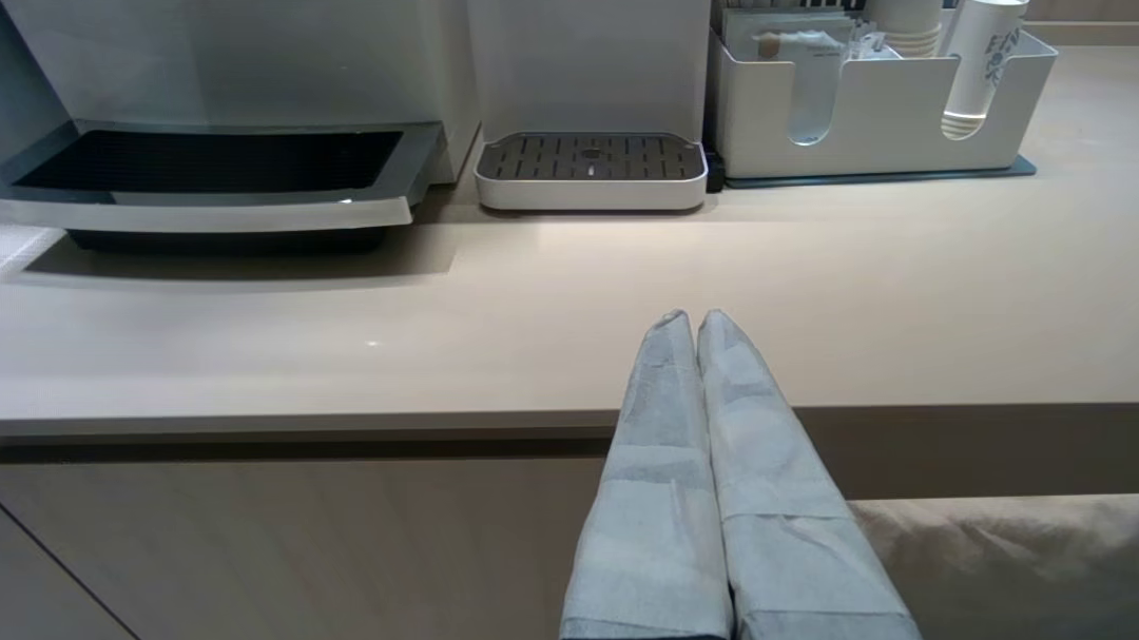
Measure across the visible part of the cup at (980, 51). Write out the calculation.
Actual span ≈ 5.3 cm
Endpoints: (945, 38), (1006, 61)
Span in the image = √((1006 − 945)² + (61 − 38)²) = 65 px
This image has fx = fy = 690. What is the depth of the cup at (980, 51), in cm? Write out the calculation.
Depth = focal length × actual span / span in the image = 690 × 5.3 / 65 = 56.3 cm
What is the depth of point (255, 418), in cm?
39.1
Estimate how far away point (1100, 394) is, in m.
0.409
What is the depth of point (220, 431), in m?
0.397
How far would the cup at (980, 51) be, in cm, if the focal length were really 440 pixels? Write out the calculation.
Depth = focal length × actual span / span in the image = 440 × 5.3 / 65 = 35.9 cm
